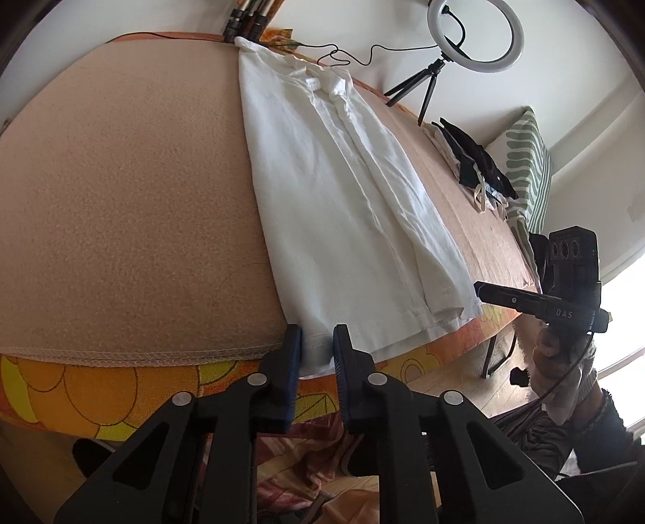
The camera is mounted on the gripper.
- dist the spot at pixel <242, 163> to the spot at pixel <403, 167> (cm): 19.7
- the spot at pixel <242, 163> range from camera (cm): 16.9
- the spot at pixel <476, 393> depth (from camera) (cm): 79.4
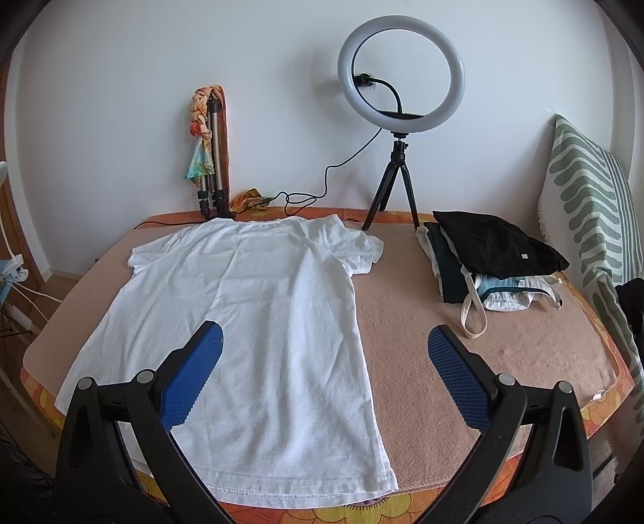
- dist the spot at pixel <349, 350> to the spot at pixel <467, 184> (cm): 61.9
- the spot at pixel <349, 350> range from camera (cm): 26.5
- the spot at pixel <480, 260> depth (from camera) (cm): 31.9
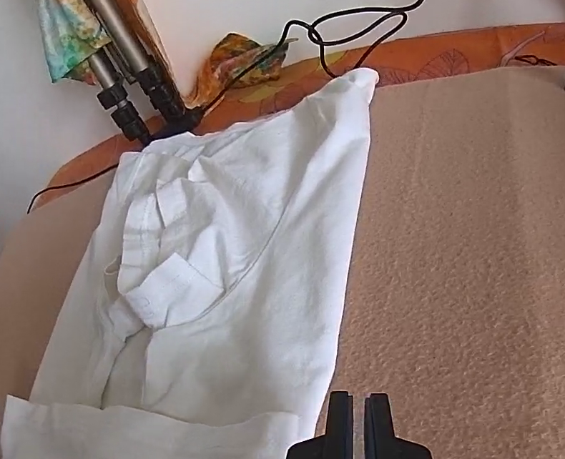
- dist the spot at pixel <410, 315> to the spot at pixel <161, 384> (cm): 12.4
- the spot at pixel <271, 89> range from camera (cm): 39.8
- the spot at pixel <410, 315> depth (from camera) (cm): 18.2
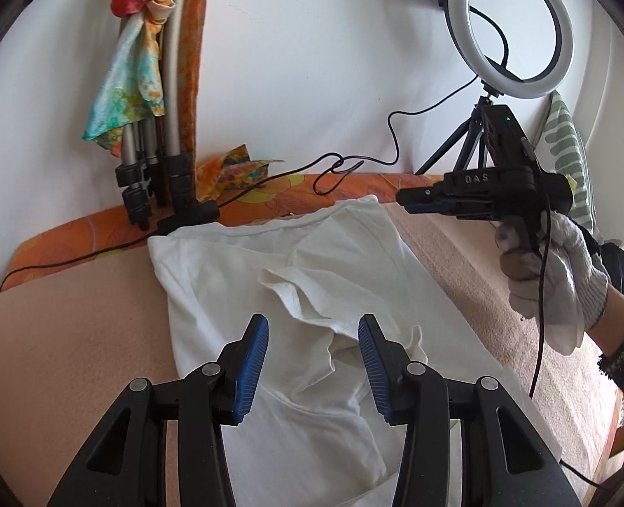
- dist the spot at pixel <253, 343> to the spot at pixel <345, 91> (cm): 32.1
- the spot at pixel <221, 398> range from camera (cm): 6.6
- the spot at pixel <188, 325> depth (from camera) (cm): 15.5
